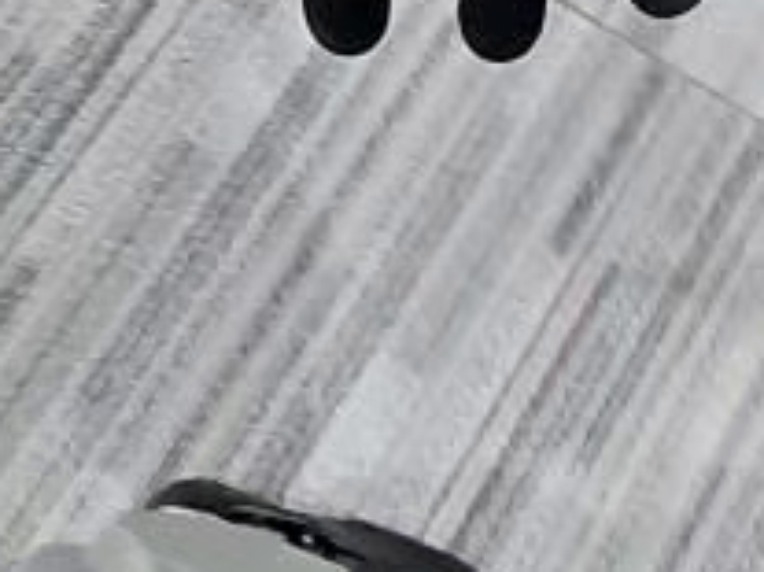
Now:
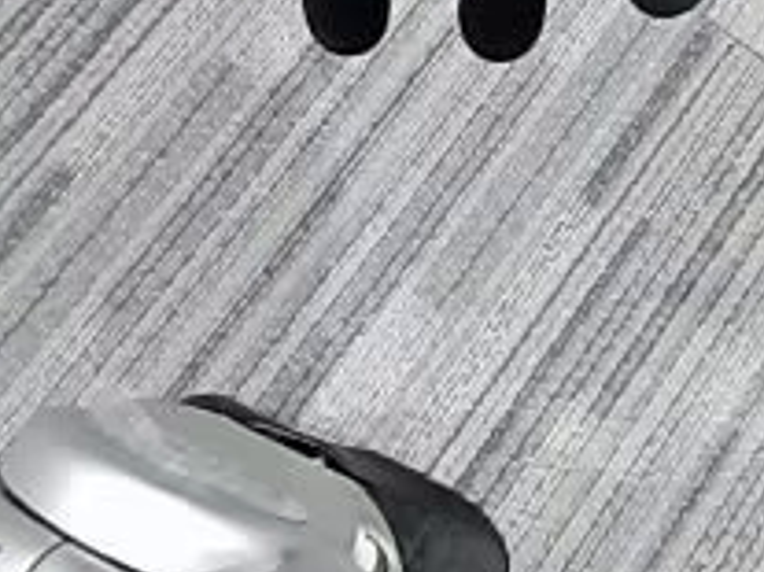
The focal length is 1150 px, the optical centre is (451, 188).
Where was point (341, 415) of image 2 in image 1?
[327, 486]
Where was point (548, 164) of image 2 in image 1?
[513, 216]
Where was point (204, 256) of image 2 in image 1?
[178, 340]
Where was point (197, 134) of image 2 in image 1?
[161, 217]
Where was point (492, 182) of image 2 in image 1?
[460, 240]
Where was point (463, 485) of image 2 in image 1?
[456, 547]
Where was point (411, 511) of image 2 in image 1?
out of view
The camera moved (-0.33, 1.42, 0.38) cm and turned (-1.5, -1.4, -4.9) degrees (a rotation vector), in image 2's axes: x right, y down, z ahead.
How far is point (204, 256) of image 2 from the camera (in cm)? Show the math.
Match in image 1: (178, 340)
Lens distortion: small
With the camera's turn undone = (178, 340) rotated by (1.5, 1.4, 4.9) degrees = (198, 286)
Shift in y = 286 - 256 = 30 px
Pixels from centre = 286 - 188 = 98 px
Depth = (focal length · move down - pixels from centre · move ahead) / shift = (1150 · 1.42 - 98 · 0.38) / 30 = (1633 - 37.24) / 30 = 1595.76 / 30 = 53.2 cm
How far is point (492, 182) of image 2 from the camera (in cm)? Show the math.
Match in image 1: (460, 240)
Lens distortion: small
With the camera's turn undone = (460, 240) rotated by (1.5, 1.4, 4.9) degrees = (485, 212)
Shift in y = 212 - 182 = 30 px
Pixels from centre = 212 - 188 = 24 px
Depth = (focal length · move down - pixels from centre · move ahead) / shift = (1150 · 1.42 - 24 · 0.38) / 30 = (1633 - 9.12) / 30 = 1623.88 / 30 = 54.1 cm
